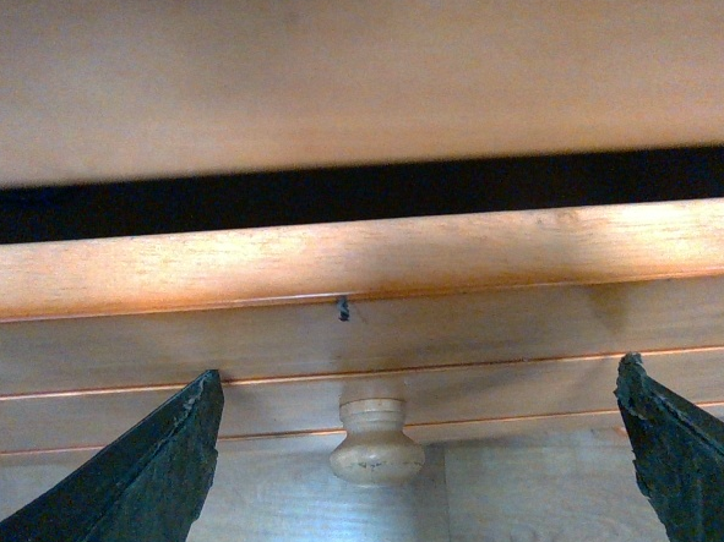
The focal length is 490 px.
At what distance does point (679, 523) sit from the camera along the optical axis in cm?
8.1

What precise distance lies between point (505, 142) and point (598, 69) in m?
0.015

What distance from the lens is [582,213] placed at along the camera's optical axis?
0.071m

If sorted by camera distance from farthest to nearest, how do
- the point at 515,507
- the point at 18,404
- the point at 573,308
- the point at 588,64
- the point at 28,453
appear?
the point at 515,507
the point at 28,453
the point at 18,404
the point at 573,308
the point at 588,64

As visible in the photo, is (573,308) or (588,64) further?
(573,308)

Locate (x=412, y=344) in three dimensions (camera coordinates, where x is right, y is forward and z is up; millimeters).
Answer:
(9, 88, -13)

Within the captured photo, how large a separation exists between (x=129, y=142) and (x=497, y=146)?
5.3 centimetres

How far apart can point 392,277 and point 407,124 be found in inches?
0.88

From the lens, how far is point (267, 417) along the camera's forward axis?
118 millimetres

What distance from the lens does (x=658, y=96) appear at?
0.067 metres

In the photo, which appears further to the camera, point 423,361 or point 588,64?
point 423,361

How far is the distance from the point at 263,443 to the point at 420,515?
33.2 centimetres

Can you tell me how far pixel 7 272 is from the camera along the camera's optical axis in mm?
73

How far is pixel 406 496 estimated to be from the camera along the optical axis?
0.418 meters

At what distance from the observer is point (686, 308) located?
85 millimetres

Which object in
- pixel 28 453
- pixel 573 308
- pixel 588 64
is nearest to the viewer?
pixel 588 64

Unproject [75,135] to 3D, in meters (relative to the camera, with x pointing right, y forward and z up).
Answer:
(-0.039, 0.067, 0.019)

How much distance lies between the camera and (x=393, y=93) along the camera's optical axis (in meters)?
0.064

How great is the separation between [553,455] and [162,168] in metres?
0.443

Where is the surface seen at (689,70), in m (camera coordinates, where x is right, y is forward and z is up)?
(0.043, 0.063, 0.027)

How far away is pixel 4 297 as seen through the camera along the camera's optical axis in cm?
7.5

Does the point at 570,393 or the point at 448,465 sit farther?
the point at 448,465

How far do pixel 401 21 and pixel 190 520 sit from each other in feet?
0.286
